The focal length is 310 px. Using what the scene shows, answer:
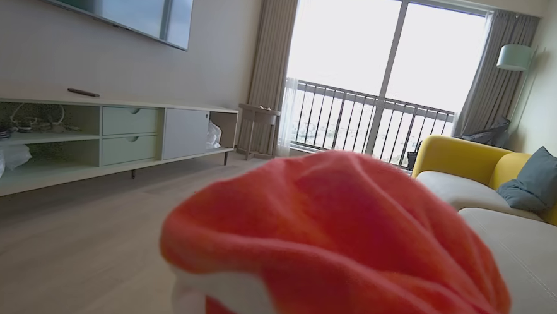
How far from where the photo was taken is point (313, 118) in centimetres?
371.4

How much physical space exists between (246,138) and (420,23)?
7.221 feet

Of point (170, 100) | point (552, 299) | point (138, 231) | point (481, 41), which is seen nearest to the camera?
point (552, 299)

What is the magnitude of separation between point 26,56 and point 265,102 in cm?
231.3

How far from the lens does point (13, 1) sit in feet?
4.552

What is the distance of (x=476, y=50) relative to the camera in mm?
3079

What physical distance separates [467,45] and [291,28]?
1.849 m

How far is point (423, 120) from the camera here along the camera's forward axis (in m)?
3.349

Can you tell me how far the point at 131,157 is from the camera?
5.733 ft

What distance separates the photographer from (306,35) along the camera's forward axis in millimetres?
3577

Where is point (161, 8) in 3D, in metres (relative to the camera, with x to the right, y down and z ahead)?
(-0.705, -0.899, 2.055)

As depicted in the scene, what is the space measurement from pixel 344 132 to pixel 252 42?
4.608 feet

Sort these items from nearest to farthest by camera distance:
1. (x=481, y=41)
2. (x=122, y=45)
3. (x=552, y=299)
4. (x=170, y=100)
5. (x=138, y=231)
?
(x=552, y=299), (x=138, y=231), (x=122, y=45), (x=170, y=100), (x=481, y=41)

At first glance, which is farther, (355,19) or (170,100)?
(355,19)

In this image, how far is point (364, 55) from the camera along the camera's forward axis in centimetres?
344.9

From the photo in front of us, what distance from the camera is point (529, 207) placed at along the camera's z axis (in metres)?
1.435

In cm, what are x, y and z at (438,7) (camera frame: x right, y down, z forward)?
(166.4, -155.9, 317.1)

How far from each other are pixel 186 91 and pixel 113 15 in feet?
2.921

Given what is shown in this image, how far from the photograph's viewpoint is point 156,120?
73.22 inches

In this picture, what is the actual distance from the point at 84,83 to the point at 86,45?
7.39 inches

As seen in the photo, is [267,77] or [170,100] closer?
[170,100]

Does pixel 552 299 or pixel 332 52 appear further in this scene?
pixel 332 52

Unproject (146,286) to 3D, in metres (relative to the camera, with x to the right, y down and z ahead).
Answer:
(-0.420, 0.417, 1.034)
